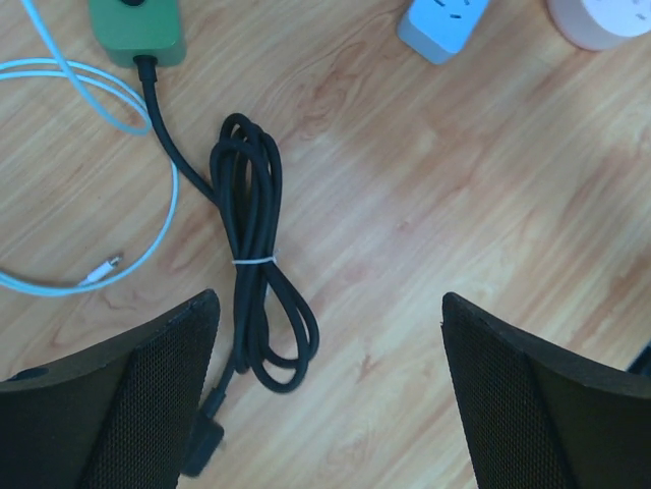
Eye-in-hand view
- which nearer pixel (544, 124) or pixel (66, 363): pixel (66, 363)
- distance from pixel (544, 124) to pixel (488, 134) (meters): 0.054
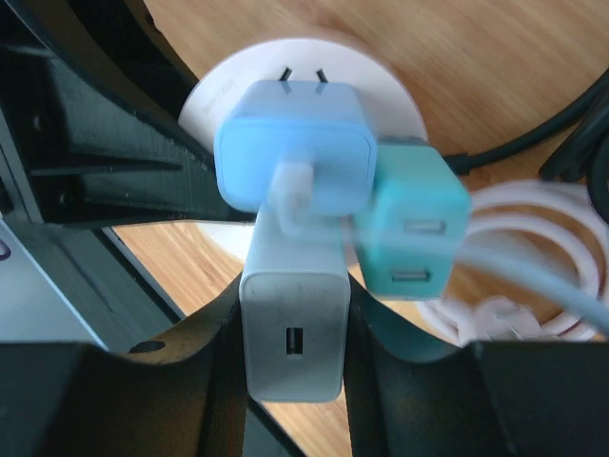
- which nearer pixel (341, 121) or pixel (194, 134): pixel (341, 121)
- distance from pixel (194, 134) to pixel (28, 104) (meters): 0.052
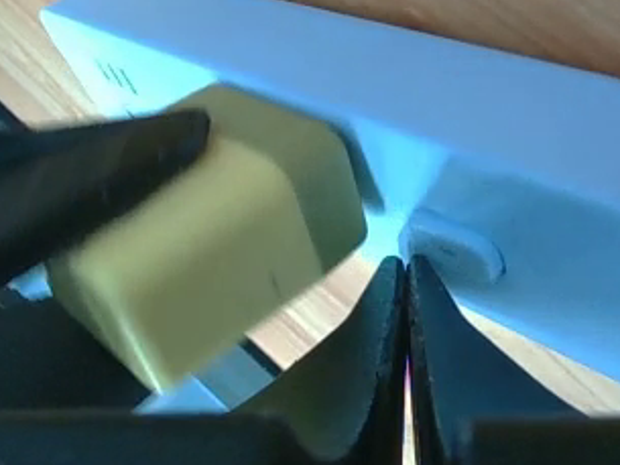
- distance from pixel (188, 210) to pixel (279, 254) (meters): 0.017
